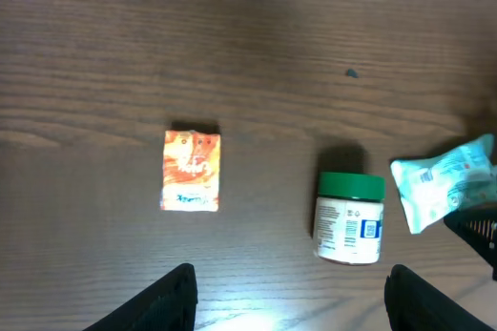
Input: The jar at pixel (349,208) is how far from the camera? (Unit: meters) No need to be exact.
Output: 0.28
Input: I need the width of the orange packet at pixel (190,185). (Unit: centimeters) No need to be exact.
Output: 5
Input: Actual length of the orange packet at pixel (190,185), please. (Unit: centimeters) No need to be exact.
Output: 7
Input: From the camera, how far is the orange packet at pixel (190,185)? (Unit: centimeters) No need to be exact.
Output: 29
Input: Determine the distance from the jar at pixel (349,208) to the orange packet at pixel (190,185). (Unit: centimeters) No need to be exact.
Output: 15
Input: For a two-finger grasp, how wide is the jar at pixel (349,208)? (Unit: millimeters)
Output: 63
